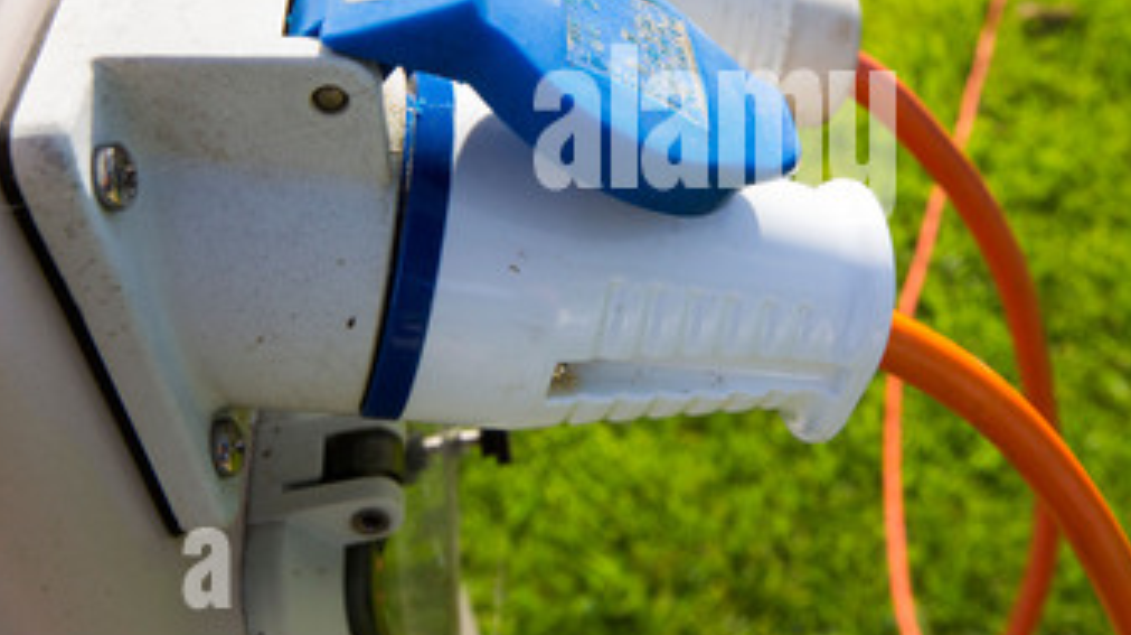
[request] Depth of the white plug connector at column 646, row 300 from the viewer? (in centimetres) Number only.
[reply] 37.9
